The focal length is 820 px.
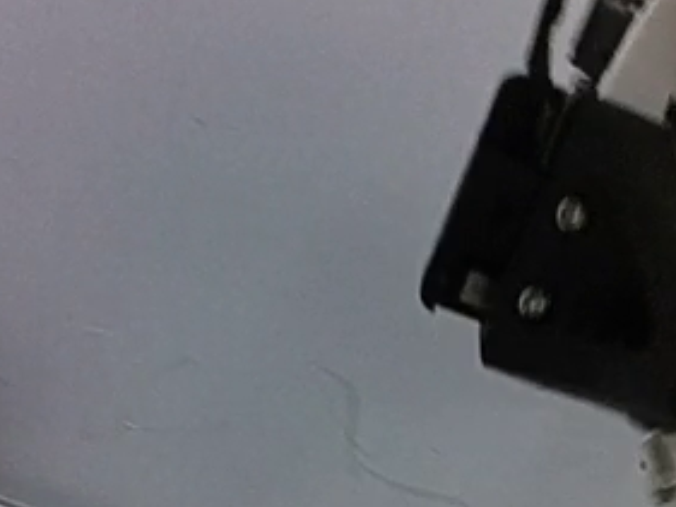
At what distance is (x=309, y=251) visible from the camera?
65.1 centimetres

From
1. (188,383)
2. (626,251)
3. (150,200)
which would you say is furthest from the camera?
(188,383)

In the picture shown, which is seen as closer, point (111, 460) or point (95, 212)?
point (95, 212)

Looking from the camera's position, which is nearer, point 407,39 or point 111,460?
point 407,39

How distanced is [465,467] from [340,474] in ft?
0.370

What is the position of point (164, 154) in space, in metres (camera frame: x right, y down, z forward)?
(-0.135, -0.078, 0.630)

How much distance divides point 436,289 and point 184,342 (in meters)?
0.499

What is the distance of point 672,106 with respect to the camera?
19.7cm

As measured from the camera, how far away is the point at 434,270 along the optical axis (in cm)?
20.4

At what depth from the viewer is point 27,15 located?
0.596m

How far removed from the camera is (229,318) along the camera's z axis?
0.668 meters

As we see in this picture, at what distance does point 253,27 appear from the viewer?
1.966ft

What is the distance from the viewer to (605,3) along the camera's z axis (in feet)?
0.834

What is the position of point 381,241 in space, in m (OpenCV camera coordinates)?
(0.034, -0.010, 0.647)

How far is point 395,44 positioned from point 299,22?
0.240 feet

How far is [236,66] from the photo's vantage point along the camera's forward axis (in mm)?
609

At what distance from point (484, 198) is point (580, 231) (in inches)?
1.21

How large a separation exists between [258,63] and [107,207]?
16.7 centimetres

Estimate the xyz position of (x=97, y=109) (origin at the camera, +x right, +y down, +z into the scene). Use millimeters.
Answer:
(-187, -115, 618)

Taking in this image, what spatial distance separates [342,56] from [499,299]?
0.448 metres

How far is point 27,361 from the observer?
0.680 m

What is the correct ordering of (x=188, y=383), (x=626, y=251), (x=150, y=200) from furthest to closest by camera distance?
(x=188, y=383) > (x=150, y=200) > (x=626, y=251)

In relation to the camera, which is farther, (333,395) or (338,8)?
(333,395)
